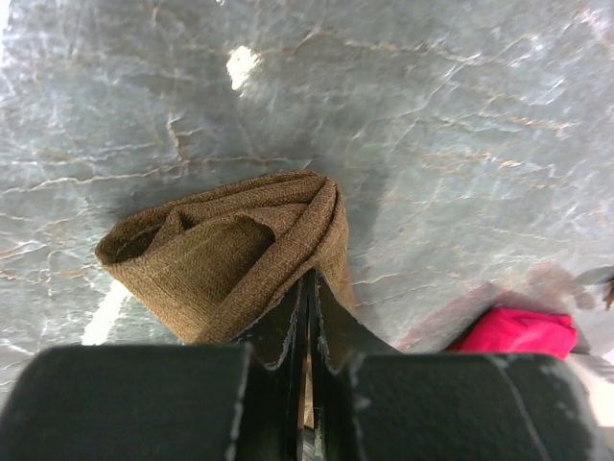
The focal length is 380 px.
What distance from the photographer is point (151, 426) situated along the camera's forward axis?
0.03 meters

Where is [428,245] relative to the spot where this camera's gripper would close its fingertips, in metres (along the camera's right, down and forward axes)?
(0.065, -0.011, 0.057)

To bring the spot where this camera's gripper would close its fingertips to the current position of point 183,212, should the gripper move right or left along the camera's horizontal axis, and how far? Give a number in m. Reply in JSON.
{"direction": "left", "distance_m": 0.040}

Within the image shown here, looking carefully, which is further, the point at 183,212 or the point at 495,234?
the point at 495,234

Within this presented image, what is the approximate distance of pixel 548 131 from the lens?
17.8 cm

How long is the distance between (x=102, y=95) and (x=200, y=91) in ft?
0.08

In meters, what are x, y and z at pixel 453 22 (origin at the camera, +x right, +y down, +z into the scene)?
(0.046, -0.068, 0.121)

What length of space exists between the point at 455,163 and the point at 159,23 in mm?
129

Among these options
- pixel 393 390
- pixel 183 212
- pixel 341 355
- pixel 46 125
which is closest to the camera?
pixel 393 390

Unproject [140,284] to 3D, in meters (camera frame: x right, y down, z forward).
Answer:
(-0.054, 0.017, 0.118)

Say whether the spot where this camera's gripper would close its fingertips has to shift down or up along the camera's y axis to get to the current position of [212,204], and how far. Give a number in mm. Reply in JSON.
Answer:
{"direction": "up", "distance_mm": 28}

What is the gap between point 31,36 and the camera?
0.08 m

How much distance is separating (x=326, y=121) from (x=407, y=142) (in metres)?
0.04

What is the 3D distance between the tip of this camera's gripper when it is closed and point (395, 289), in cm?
9.3

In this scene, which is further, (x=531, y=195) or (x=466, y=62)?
(x=531, y=195)

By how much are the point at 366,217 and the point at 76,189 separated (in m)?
0.11

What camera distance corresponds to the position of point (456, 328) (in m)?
0.31

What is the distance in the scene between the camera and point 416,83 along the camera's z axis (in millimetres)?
131

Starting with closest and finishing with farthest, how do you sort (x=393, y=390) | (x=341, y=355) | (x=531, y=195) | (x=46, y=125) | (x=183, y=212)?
(x=393, y=390)
(x=341, y=355)
(x=46, y=125)
(x=183, y=212)
(x=531, y=195)

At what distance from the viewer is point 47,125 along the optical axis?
9.7 centimetres

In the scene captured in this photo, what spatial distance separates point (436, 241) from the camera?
207mm

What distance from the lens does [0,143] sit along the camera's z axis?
0.313ft

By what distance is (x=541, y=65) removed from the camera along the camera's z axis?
14.8 centimetres

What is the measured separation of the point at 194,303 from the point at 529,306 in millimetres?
326

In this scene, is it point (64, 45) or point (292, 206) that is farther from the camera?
point (292, 206)

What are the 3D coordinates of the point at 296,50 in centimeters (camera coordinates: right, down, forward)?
(-0.4, -5.2, 10.8)

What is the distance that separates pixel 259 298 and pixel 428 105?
0.306 ft
